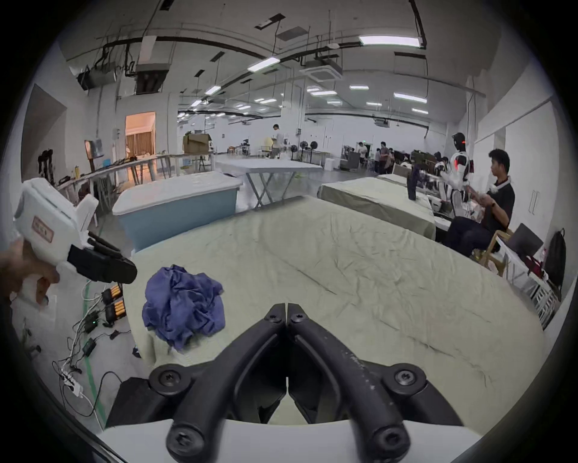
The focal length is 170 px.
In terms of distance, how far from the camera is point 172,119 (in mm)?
3797

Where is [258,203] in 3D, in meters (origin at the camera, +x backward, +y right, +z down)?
(-0.998, -0.185, -0.167)

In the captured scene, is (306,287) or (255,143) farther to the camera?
(255,143)

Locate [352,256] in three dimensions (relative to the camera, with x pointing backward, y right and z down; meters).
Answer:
(-0.591, 0.231, 0.087)

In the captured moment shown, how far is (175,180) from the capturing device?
2.475ft

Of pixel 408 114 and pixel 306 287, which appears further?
pixel 408 114

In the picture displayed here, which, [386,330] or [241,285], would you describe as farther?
[241,285]

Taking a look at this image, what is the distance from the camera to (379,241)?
704mm

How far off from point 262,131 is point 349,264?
8.612m

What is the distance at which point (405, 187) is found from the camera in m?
2.520

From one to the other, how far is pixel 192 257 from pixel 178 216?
0.215 metres

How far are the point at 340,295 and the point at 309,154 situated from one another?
7000 mm

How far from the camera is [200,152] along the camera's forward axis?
2579 millimetres

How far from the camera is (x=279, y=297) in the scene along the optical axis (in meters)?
0.411

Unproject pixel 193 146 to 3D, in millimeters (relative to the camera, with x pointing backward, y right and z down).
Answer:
(-2432, -1680, -1492)

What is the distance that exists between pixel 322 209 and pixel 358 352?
0.781 m

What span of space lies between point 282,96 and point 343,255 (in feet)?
29.768

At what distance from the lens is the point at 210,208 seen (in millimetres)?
693

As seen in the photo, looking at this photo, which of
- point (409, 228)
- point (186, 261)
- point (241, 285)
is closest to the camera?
point (241, 285)

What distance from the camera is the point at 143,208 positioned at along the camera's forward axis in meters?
0.469

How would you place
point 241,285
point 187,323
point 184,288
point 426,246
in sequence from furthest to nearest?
point 426,246, point 241,285, point 184,288, point 187,323

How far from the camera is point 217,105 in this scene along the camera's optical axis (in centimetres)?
681.0

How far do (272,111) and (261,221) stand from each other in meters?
9.091
